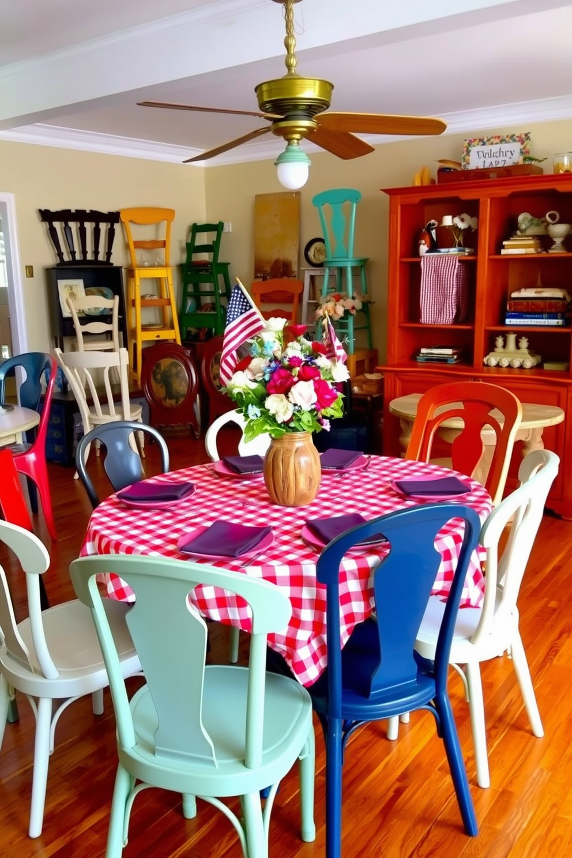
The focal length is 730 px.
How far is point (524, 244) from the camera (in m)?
4.39
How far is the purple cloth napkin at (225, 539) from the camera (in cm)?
184.2
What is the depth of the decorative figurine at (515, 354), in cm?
457.0
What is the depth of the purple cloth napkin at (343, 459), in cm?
256.4
